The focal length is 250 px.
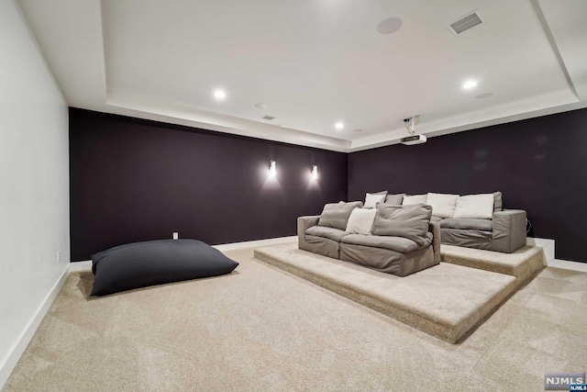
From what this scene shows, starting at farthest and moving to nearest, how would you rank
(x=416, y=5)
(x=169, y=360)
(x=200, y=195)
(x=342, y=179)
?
(x=342, y=179) > (x=200, y=195) > (x=416, y=5) > (x=169, y=360)

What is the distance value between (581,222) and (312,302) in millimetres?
4239

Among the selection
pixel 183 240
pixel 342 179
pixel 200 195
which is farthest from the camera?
pixel 342 179

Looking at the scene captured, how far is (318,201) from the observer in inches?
261

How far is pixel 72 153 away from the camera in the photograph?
3617mm

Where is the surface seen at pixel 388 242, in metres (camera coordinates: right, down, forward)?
(1.06, 0.52, 2.82)

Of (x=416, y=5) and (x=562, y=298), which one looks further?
(x=562, y=298)

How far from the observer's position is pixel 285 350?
1710mm

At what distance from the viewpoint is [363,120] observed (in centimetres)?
501

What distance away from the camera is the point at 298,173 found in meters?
6.19

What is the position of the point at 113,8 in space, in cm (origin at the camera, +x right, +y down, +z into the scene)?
(-139, -145, 196)

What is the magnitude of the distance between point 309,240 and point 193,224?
7.08 ft

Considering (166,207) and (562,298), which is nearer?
(562,298)

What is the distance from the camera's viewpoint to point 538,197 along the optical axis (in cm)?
409

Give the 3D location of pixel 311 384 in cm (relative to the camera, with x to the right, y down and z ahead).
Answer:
(10, 103, 139)

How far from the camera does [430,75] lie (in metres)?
3.12

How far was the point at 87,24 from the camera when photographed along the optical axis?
196cm

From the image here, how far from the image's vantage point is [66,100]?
3361mm

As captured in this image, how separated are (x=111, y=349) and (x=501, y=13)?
3857mm

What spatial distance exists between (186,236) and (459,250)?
437 centimetres

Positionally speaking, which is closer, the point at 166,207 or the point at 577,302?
the point at 577,302

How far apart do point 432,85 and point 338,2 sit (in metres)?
2.16

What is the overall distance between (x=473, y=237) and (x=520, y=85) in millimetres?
2162
